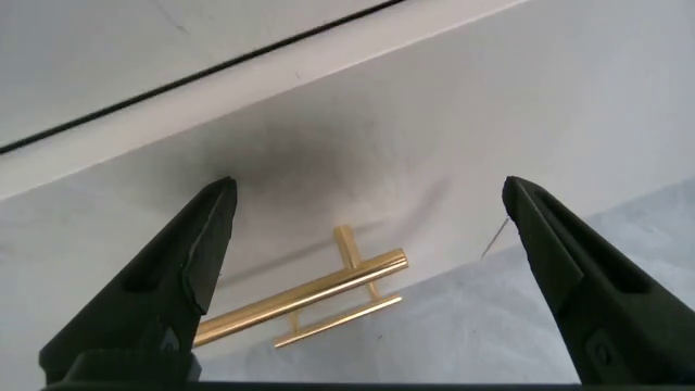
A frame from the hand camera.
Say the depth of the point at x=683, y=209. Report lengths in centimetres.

56.8 cm

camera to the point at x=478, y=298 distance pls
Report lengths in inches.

23.3 in

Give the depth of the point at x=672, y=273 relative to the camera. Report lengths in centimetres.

53.5 cm

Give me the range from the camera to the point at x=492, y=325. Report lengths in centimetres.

57.5 cm

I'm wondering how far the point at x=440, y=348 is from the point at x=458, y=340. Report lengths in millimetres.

32 mm

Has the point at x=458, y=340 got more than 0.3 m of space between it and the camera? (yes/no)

yes

